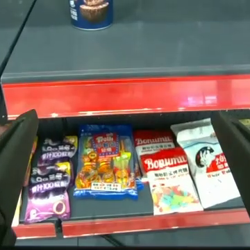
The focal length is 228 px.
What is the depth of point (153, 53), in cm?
27.8
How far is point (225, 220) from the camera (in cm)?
57.7
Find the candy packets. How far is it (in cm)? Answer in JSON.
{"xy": [110, 163], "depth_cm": 60.9}
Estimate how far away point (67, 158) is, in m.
0.636
